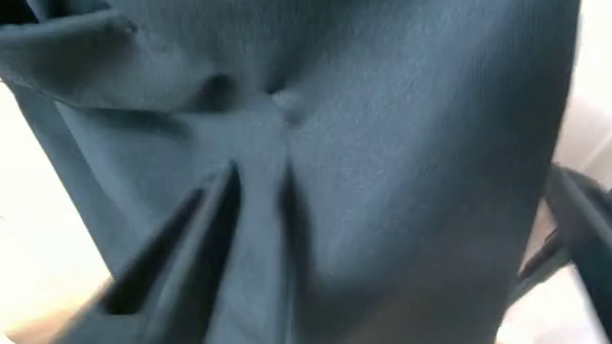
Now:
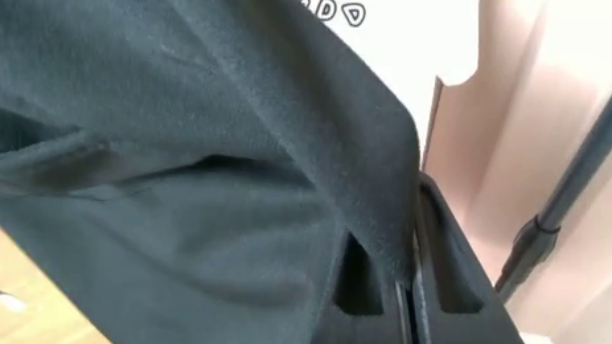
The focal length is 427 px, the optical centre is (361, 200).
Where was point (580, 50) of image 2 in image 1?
out of view
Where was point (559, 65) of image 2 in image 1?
[604, 68]
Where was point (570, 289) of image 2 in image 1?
[561, 294]
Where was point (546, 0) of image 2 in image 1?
out of view
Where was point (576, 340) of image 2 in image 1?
out of view
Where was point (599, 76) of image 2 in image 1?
out of view
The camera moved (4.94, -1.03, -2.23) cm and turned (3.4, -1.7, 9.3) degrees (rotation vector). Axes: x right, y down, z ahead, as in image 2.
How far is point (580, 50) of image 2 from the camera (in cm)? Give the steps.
Same point in image 1: out of view, so can't triangulate
Estimated depth ≈ 70.7 cm
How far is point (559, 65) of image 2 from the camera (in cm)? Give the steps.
Same point in image 1: (604, 68)
Lens distortion: small
Without the rotation = (604, 68) rotated by (-3.4, 1.7, -9.3) degrees = (594, 55)
Parallax in x = 594 − 559 = 35 px
Pixels from centre = 594 − 361 = 233 px
Depth = (focal length × move right − pixels from centre × move ahead) ÷ parallax = (427 × 4.94 − 233 × (-2.23)) ÷ 35 = (2109.38 − (-519.59)) ÷ 35 = 2628.97 ÷ 35 = 75.1 cm
